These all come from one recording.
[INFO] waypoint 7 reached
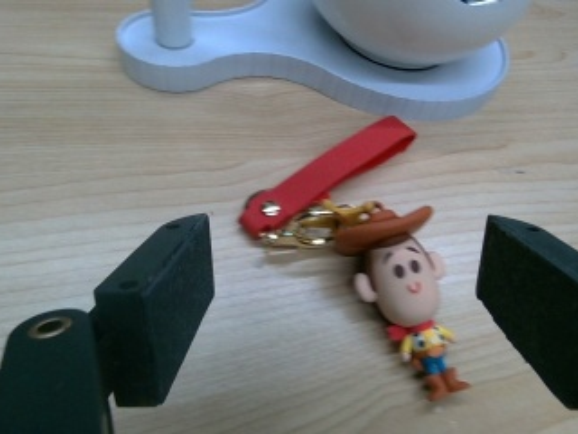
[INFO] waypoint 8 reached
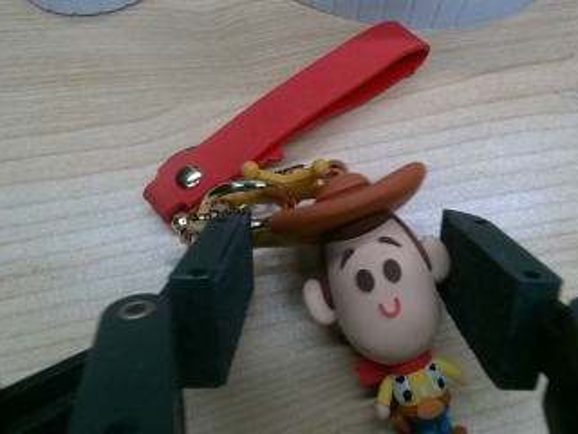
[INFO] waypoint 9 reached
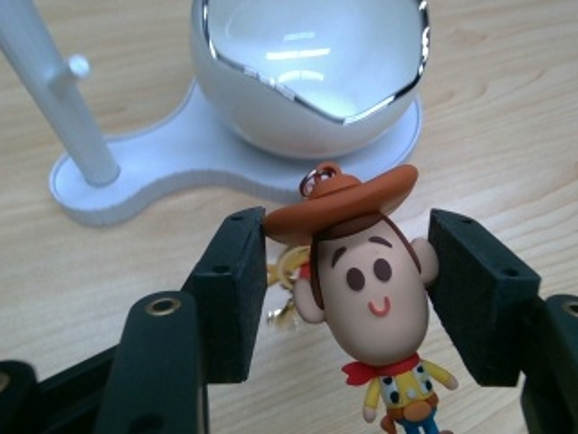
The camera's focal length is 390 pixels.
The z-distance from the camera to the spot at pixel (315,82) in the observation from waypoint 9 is 264 mm.
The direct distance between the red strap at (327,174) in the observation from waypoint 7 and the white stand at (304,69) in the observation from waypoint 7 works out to 80 mm.
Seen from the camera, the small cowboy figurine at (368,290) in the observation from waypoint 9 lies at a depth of 84 mm.
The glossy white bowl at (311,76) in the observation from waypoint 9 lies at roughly 266 mm from the camera.
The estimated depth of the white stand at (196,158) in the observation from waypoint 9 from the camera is 249 mm.
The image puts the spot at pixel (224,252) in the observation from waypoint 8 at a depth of 74 mm.
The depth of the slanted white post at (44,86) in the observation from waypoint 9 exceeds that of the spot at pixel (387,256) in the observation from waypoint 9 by 91 mm.
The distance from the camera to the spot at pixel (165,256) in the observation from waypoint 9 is 227 mm.
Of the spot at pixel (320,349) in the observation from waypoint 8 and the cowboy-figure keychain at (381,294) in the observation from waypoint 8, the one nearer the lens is the cowboy-figure keychain at (381,294) in the observation from waypoint 8.
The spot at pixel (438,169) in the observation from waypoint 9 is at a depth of 269 mm.
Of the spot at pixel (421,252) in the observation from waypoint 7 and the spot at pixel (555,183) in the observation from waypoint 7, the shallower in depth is the spot at pixel (421,252) in the observation from waypoint 7.
